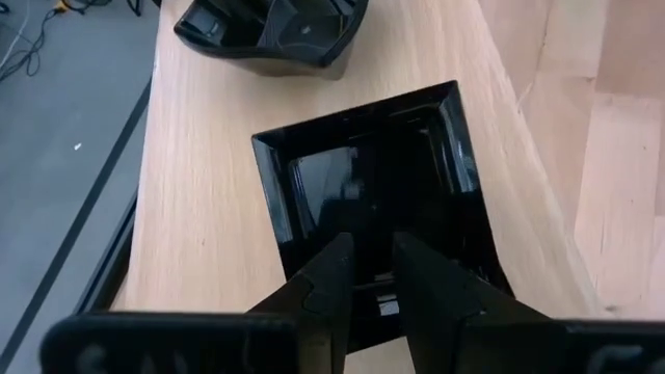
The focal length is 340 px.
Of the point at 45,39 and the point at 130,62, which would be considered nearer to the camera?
the point at 130,62

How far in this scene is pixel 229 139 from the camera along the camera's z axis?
0.178 meters

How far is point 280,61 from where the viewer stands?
0.493 ft

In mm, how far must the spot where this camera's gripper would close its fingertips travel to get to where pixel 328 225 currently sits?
24

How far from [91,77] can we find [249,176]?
2.408 meters

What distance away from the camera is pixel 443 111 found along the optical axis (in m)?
0.129

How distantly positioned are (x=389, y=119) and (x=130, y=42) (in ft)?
8.002

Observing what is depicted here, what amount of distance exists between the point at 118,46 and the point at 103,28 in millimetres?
256

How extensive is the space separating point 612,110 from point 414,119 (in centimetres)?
24.5

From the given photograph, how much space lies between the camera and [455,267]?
2.98 inches

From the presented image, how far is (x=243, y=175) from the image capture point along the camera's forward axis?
168mm

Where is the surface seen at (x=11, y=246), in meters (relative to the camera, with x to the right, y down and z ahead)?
(-1.629, 0.283, 1.678)

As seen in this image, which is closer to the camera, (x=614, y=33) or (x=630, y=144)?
(x=630, y=144)

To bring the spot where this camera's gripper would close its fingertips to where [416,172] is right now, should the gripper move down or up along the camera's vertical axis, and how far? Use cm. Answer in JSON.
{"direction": "up", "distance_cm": 2.6}

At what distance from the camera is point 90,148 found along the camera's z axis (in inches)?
70.38

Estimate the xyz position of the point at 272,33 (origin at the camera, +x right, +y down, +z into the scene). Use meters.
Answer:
(-0.035, -0.088, 0.187)

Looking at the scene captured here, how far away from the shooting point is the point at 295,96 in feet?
0.583

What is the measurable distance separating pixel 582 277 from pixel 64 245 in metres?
2.044

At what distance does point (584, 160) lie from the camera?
10.50 inches

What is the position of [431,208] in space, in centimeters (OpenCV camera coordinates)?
(3.6, 0.7, 12.6)

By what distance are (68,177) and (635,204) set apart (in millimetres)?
2223

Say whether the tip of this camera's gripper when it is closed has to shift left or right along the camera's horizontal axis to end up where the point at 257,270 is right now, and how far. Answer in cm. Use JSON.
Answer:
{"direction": "left", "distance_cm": 4.5}

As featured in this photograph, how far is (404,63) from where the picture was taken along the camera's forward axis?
167mm

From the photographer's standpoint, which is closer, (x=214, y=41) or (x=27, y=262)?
(x=214, y=41)

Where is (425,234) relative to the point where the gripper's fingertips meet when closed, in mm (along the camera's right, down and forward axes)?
(23, -3, 14)

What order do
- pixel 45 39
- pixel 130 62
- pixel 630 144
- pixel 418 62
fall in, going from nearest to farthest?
pixel 418 62 < pixel 630 144 < pixel 130 62 < pixel 45 39

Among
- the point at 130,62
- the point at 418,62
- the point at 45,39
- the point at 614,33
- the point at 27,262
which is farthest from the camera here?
the point at 45,39
